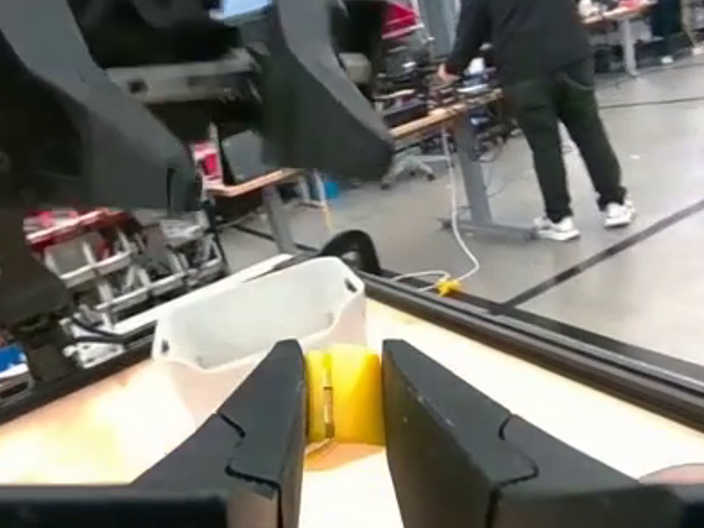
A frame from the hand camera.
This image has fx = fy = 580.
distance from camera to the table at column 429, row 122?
Somewhere near 272.6 cm.
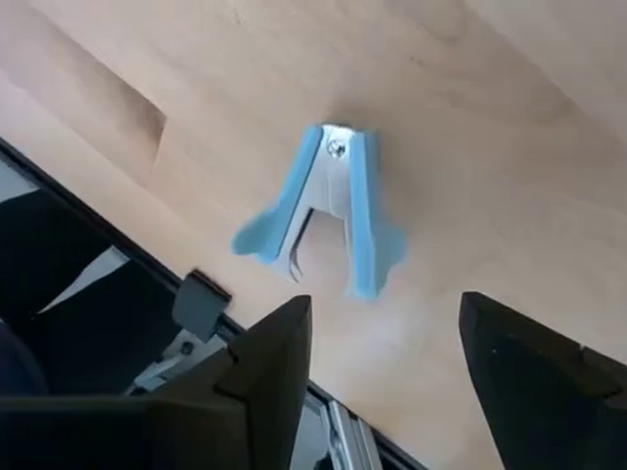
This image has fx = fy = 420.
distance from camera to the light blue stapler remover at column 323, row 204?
Somewhere near 13.2 cm.
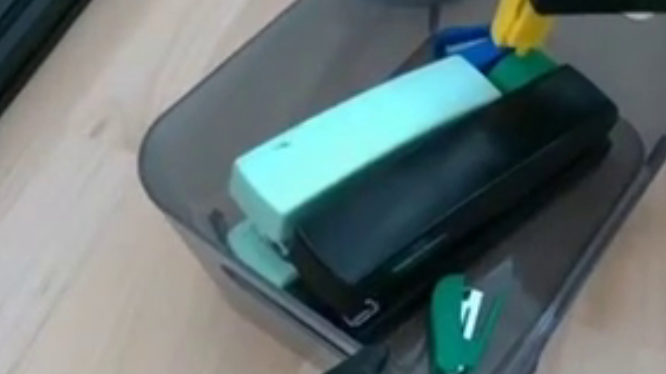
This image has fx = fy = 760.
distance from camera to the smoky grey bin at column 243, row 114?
Somewhere near 26.9 cm.
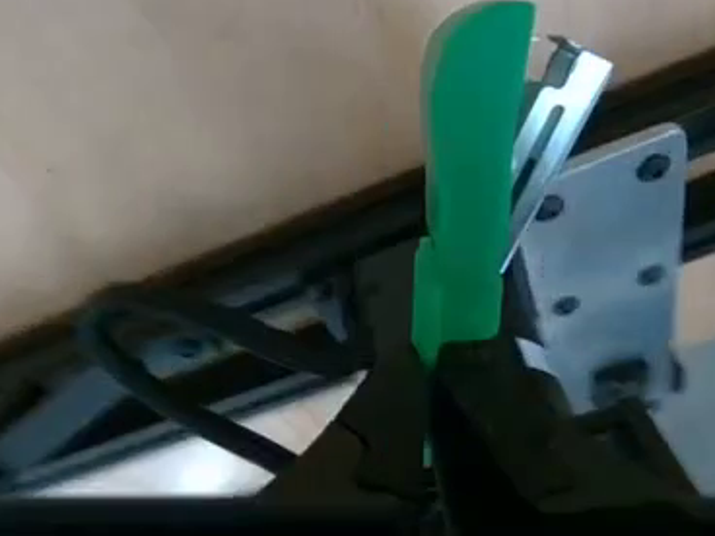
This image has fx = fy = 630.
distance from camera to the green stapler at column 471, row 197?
Somewhere near 8.2 cm.
